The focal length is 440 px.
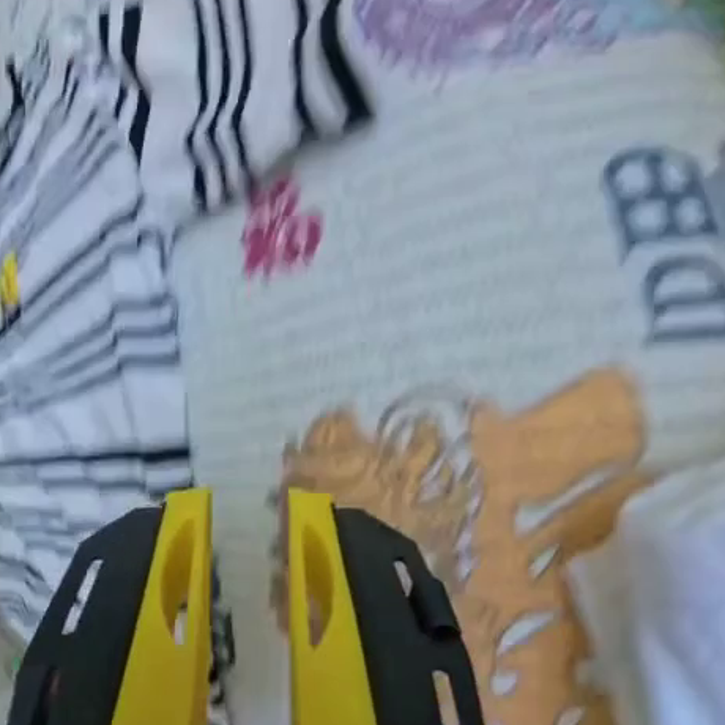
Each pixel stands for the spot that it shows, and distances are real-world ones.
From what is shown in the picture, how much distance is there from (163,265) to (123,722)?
0.214m

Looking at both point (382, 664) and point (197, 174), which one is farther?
point (197, 174)

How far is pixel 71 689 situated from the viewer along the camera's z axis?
1.77 inches

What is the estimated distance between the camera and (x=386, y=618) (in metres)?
0.073

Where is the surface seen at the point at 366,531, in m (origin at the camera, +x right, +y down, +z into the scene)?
(0.002, 0.038, 0.097)

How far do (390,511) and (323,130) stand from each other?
0.154 m

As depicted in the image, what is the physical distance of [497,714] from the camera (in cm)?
12.6

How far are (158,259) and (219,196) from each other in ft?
0.158

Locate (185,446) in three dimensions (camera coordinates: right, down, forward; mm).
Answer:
(-87, 39, 205)

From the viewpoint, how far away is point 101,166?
0.250 meters

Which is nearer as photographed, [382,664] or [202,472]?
[382,664]

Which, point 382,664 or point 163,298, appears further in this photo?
point 163,298

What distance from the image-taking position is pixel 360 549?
0.298 ft

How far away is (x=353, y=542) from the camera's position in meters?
0.093

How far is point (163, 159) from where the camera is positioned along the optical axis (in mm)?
222

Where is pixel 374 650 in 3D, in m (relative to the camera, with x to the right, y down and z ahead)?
(0.004, 0.048, 0.066)

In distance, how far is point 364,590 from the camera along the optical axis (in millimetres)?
79

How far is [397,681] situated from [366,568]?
0.027 m

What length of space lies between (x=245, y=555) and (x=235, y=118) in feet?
0.691

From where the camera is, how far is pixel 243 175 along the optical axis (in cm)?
19.7

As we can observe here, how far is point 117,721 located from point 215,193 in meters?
0.213
